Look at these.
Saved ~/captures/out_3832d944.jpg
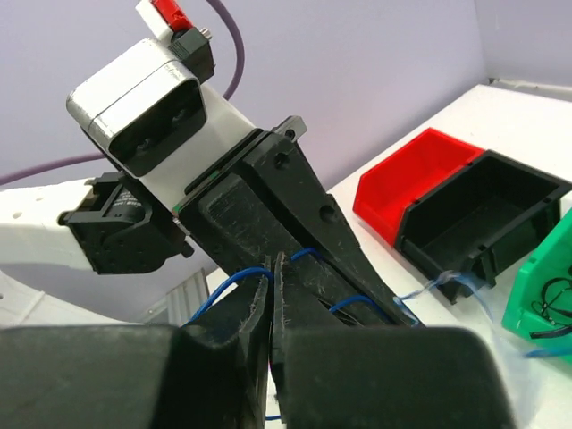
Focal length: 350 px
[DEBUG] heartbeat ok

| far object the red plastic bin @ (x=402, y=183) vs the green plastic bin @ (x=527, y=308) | The red plastic bin |
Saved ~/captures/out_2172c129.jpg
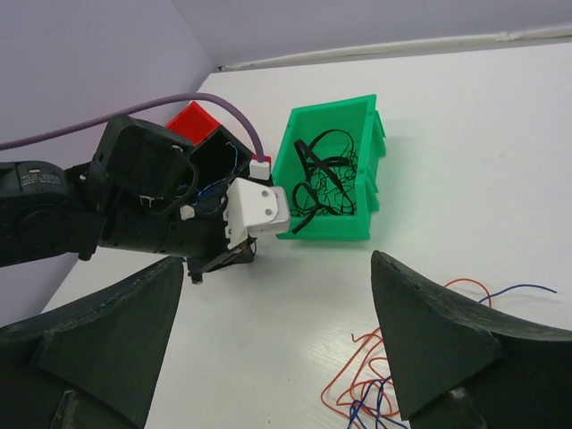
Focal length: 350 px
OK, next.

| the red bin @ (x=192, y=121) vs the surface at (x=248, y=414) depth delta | 252 millimeters |
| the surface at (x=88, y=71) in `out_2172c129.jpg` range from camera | 631 millimeters |
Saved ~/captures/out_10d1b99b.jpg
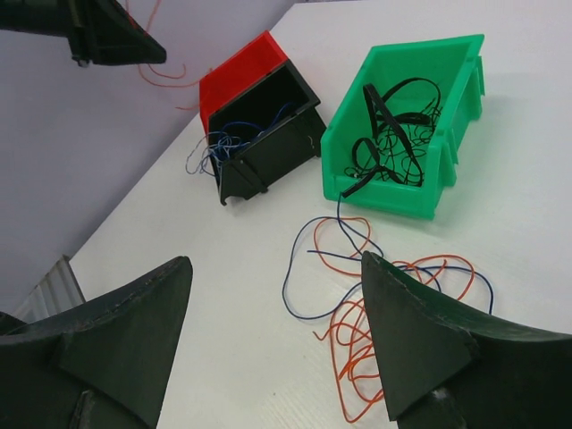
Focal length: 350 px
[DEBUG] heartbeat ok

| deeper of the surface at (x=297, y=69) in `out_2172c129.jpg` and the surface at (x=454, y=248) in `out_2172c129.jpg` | The surface at (x=297, y=69) in `out_2172c129.jpg` |
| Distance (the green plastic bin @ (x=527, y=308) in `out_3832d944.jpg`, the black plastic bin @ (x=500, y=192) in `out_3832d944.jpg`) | 197 millimeters |
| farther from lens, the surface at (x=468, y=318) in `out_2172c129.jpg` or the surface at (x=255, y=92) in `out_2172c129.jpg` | The surface at (x=255, y=92) in `out_2172c129.jpg` |
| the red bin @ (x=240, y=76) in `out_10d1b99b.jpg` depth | 582 millimeters |
